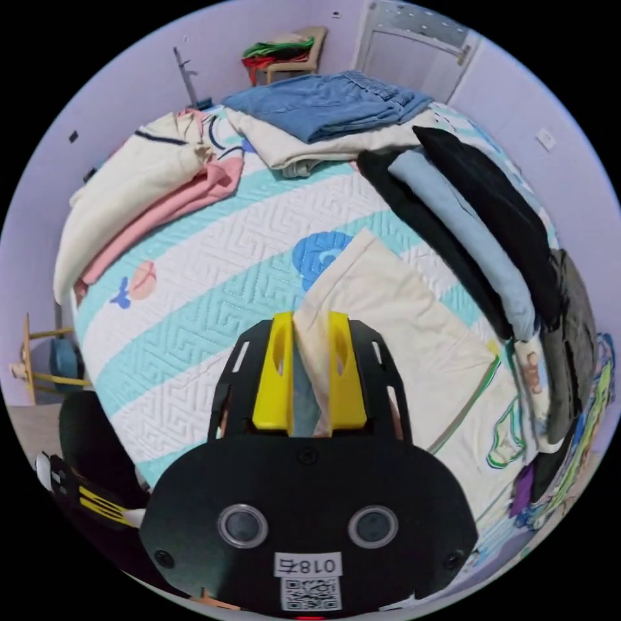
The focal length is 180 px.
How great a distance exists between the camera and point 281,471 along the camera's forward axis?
41 mm

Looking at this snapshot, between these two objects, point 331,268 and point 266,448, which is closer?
point 266,448

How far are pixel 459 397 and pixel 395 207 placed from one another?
261 millimetres

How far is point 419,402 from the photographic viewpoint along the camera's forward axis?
16.4 centimetres

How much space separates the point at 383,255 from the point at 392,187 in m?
0.11

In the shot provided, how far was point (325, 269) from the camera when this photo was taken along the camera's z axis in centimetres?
18.7

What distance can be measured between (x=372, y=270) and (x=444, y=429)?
209mm

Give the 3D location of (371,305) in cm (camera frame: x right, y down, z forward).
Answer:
(6.4, -1.2, 18.1)

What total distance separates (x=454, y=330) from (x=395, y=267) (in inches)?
4.32

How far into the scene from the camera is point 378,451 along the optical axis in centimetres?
4.5

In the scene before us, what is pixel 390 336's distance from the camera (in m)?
0.18

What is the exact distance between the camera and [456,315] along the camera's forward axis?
0.19 metres

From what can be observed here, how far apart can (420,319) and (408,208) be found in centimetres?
15.2

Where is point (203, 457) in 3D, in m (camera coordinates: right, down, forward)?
(-0.033, 0.044, 0.041)

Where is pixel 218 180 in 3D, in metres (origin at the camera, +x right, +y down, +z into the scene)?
(-0.119, -0.179, 0.185)

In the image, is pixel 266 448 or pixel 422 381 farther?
pixel 422 381

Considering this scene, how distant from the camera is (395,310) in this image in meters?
0.18

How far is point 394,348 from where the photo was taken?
0.17 meters

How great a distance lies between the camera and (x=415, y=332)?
0.590ft

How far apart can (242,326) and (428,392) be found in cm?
21.3

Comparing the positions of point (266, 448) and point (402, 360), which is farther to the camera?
point (402, 360)
